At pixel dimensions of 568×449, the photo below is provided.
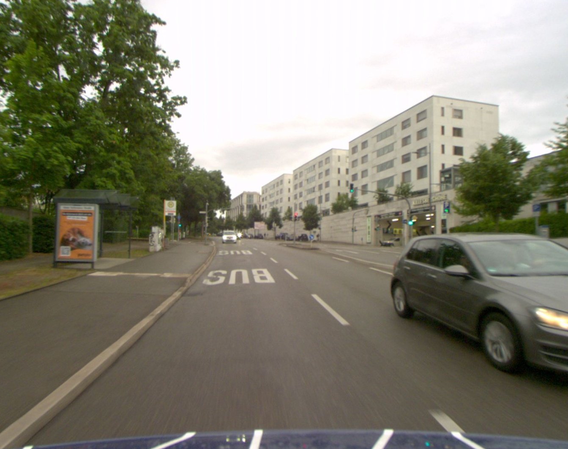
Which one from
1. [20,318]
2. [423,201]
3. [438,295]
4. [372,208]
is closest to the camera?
[438,295]

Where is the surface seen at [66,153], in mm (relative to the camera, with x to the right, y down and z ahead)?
(-10215, -3299, 17435)

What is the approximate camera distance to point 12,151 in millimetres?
14838

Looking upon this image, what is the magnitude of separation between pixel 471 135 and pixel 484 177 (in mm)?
41382

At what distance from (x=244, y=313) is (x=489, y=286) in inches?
177

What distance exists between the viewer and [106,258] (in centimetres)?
1776

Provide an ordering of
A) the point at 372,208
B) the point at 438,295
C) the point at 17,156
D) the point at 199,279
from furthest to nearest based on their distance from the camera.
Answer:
the point at 372,208, the point at 17,156, the point at 199,279, the point at 438,295

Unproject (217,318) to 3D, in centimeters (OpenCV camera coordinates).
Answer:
(-134, 187, 751)

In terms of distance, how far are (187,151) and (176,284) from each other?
68.4 meters

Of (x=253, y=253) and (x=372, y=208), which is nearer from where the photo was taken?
(x=253, y=253)

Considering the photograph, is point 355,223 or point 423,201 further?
point 355,223

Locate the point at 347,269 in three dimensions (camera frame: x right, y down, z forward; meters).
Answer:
(2.58, 1.88, 16.26)

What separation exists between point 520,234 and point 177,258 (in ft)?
92.0

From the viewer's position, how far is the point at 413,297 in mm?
6030

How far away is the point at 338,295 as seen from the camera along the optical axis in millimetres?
9740

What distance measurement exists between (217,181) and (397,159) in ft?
103

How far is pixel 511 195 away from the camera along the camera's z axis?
24.8 metres

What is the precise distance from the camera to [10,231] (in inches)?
548

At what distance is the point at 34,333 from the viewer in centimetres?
577

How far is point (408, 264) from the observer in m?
7.23

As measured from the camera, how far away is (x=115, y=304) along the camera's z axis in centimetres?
820

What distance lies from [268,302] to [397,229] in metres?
60.9

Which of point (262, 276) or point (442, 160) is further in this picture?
point (442, 160)
